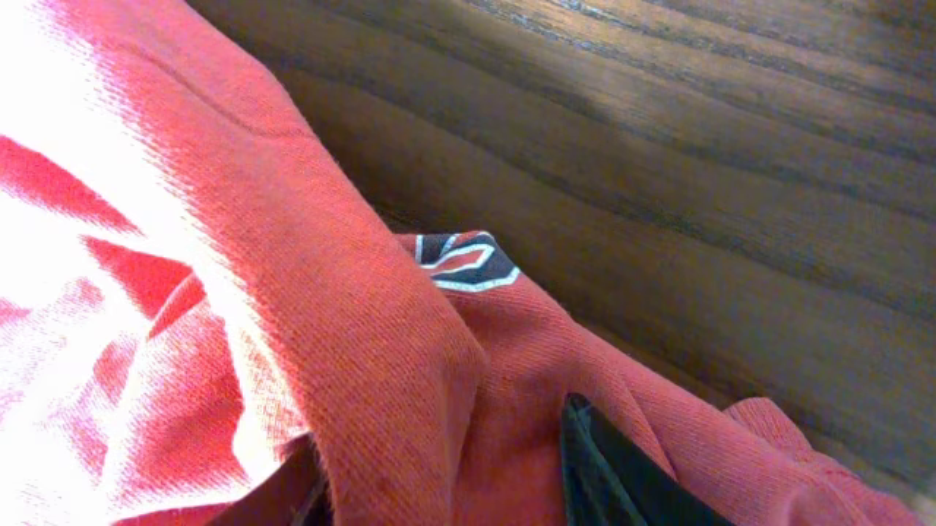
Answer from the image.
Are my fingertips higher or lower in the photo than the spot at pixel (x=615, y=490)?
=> higher
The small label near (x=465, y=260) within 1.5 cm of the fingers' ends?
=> no
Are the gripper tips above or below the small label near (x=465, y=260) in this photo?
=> below
